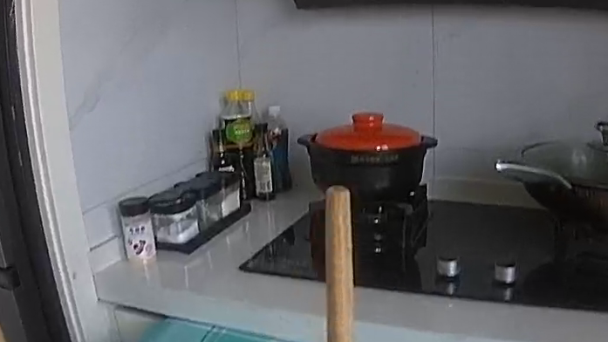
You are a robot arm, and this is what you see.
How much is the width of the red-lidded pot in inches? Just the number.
6.0
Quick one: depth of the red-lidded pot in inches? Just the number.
34.6
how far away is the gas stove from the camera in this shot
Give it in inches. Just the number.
33.0
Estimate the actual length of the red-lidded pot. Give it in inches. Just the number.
8.9
